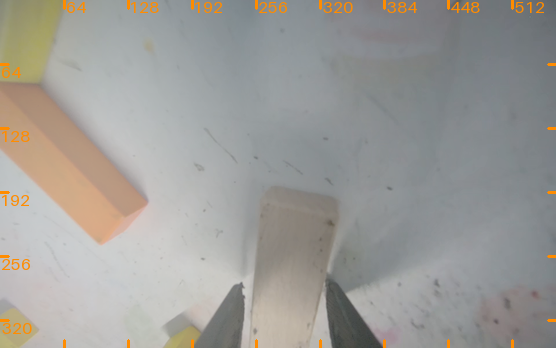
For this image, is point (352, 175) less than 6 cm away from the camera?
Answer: No.
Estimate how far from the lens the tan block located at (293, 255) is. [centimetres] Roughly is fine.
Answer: 8
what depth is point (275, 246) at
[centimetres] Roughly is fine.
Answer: 8
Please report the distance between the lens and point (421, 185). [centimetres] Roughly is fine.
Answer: 7
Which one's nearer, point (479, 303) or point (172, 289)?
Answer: point (479, 303)
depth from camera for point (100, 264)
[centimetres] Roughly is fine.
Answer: 13
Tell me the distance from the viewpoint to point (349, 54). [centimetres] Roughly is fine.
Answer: 6
